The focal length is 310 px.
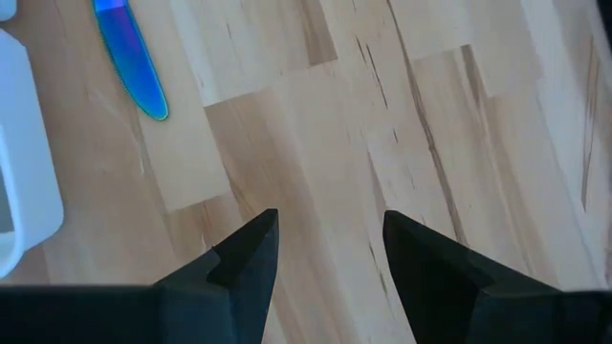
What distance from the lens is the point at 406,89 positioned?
195 millimetres

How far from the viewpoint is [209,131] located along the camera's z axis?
0.596 feet

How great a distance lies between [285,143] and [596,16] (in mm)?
226

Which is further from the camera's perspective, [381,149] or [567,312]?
[381,149]

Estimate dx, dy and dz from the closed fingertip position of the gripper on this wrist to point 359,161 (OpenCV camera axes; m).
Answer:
(0.021, -0.025, 0.082)

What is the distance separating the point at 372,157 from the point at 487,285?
0.445 ft

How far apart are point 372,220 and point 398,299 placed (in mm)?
52

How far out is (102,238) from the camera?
0.576 feet

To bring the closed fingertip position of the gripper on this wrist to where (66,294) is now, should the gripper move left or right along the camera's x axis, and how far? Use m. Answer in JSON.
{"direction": "left", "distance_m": 0.038}

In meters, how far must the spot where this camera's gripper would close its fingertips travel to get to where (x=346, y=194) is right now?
0.082

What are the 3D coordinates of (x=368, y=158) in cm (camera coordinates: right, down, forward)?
(3.8, -0.9, 19.2)

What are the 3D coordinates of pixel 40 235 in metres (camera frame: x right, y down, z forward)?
(-0.124, 0.030, 0.145)

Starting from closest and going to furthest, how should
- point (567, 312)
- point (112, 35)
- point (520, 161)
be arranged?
1. point (567, 312)
2. point (112, 35)
3. point (520, 161)

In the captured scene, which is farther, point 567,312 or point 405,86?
point 405,86

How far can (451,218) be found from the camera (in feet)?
0.646

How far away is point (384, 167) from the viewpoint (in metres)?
0.193

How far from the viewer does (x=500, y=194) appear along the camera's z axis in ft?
0.657

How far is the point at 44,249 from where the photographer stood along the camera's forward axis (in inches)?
6.80

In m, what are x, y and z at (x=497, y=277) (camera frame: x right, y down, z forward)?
(0.039, 0.021, 0.063)

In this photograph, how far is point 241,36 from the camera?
0.603ft

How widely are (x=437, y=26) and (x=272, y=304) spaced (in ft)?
0.658

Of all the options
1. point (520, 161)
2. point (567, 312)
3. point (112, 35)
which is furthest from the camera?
point (520, 161)

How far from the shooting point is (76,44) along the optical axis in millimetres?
175

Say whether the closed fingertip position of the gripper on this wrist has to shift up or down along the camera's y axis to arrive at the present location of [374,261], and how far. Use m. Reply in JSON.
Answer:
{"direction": "down", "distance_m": 0.036}

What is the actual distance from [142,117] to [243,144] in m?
0.059

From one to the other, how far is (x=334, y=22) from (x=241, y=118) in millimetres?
81
